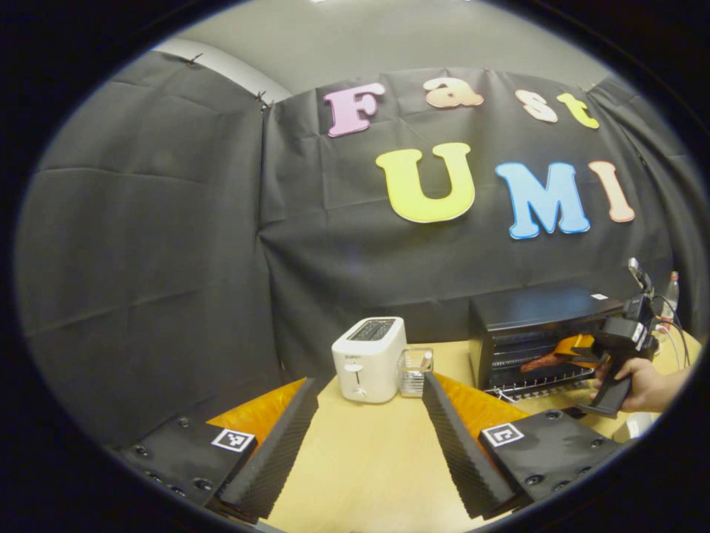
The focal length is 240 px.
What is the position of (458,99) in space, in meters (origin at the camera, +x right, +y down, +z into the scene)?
(0.464, -0.874, 0.745)

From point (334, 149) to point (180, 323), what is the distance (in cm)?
95.2

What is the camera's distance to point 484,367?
0.38 m

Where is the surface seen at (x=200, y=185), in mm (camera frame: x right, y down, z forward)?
(-571, -340, 690)

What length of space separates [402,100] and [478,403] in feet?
4.06

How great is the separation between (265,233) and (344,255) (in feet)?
1.15

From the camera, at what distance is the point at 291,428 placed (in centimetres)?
8.7

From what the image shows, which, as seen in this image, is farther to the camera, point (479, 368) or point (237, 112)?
point (237, 112)

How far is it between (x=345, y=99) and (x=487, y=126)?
713 mm

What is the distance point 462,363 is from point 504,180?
28.48 inches

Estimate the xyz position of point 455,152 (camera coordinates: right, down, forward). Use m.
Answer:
(0.377, -0.489, 0.740)

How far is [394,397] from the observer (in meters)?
0.48

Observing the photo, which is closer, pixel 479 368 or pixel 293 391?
pixel 293 391

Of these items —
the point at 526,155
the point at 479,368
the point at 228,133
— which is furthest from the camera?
the point at 228,133

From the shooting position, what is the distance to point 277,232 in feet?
3.00

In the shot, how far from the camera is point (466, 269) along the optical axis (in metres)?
0.73

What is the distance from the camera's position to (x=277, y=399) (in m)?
0.11

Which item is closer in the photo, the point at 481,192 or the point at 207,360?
the point at 207,360

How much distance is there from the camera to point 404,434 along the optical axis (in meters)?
0.34

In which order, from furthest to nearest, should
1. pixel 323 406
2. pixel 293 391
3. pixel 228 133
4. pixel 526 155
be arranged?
pixel 228 133 → pixel 526 155 → pixel 323 406 → pixel 293 391

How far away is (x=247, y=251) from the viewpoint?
826 millimetres

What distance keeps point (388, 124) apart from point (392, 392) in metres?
1.10

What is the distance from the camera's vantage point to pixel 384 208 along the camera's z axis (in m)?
0.82
